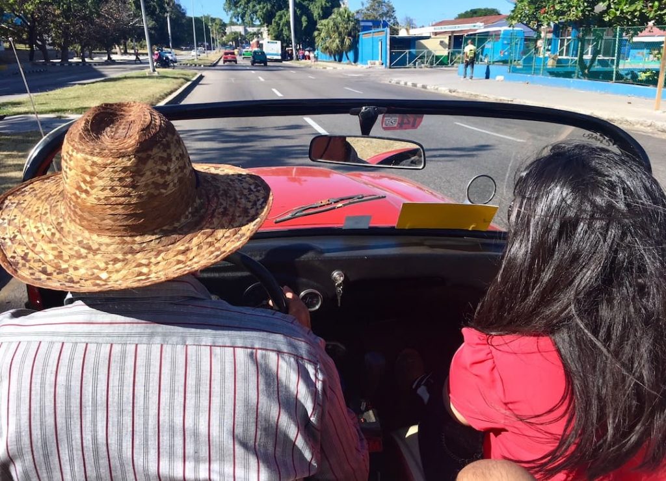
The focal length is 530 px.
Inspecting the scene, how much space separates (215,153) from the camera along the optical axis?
838 cm

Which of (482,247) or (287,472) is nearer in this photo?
(287,472)

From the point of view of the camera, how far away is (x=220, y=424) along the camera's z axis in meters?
1.14

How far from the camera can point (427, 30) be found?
202 ft

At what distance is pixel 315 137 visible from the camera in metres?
2.34

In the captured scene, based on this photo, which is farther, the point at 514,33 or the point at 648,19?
the point at 514,33

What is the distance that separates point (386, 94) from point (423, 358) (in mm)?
18281

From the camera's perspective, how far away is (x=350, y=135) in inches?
90.6

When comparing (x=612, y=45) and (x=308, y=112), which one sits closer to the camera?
(x=308, y=112)

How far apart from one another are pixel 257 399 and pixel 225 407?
69mm

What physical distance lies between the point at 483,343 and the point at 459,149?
1.96m

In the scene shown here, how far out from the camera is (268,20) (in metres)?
77.7

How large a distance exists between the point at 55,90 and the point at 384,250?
22.2 m

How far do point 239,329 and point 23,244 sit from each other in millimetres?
623

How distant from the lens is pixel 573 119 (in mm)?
2125

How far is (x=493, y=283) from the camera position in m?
1.36

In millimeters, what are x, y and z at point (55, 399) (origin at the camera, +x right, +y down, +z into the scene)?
(-586, 336, 1116)

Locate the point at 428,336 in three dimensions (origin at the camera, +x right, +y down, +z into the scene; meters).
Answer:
(0.43, 0.44, 2.41)

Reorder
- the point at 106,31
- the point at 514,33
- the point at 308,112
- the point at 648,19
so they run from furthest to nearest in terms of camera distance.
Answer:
the point at 106,31 → the point at 514,33 → the point at 648,19 → the point at 308,112

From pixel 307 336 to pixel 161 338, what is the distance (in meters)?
0.34

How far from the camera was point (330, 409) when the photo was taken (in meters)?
1.27

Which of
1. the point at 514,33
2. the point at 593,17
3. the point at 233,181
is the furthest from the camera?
the point at 514,33

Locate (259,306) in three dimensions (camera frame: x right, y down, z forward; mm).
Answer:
(-288, 257, 2059)
